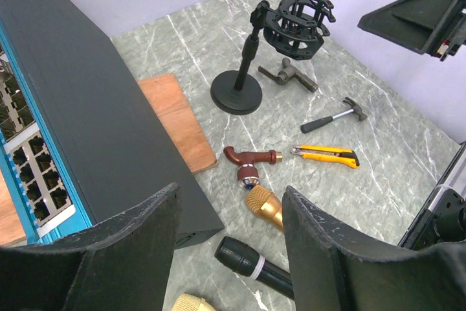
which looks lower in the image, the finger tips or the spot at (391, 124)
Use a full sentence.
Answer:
The finger tips are lower in the image.
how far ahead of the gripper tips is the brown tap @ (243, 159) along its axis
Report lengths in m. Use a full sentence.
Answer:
The gripper's remaining advance to be level with the brown tap @ (243, 159) is 0.237m.
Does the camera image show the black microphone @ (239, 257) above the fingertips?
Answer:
No.
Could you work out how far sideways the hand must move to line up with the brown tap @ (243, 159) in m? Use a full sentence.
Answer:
To be in line with the brown tap @ (243, 159), the fingertips should slide 0.003m right.
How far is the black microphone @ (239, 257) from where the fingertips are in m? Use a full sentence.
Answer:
The black microphone @ (239, 257) sits 0.289m from the gripper's fingertips.
